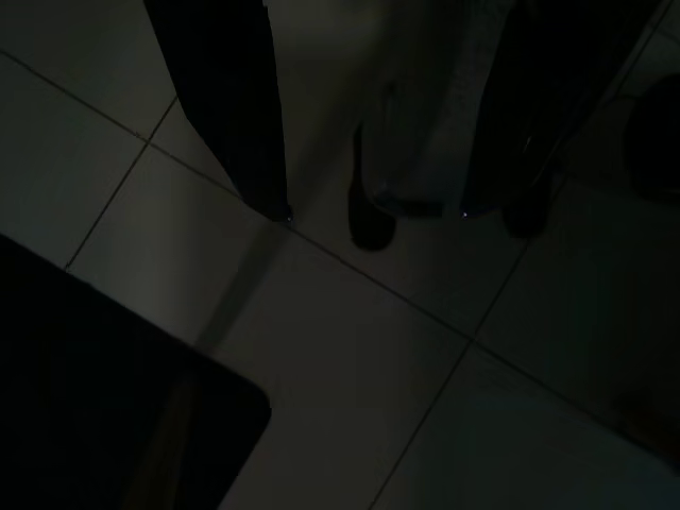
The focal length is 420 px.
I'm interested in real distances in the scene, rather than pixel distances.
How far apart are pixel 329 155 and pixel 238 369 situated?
0.373m

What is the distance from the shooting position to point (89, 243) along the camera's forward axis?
2.187ft

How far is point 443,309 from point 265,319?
0.287m

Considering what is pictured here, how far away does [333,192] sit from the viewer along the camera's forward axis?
0.675 meters

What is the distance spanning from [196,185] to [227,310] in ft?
0.681

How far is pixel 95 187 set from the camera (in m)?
0.667

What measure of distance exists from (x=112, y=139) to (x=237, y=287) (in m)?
0.313

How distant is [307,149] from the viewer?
2.216 ft

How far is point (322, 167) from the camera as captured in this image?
0.676 m

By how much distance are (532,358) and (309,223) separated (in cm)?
42.4

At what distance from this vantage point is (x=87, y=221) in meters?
0.666

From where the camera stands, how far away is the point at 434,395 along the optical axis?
0.678m

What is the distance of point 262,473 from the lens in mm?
671

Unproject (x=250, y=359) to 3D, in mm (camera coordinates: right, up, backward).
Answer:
(-146, -151, -670)

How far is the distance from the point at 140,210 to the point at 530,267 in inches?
25.10

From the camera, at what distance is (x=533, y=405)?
681mm

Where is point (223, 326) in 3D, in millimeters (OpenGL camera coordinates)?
(-189, -99, -669)

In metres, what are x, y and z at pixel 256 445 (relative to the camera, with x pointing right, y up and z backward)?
(-0.136, -0.289, -0.668)
